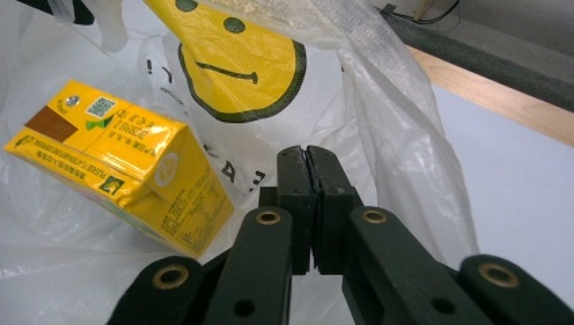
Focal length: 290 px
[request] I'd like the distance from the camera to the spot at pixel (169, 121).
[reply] 11.7 cm
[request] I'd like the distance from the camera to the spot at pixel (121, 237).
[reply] 20.5 cm
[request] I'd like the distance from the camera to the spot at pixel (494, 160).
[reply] 22.4 cm
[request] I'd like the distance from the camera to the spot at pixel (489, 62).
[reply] 122.6 cm
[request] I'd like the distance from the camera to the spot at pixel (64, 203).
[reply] 22.1 cm
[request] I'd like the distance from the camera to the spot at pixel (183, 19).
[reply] 15.8 cm
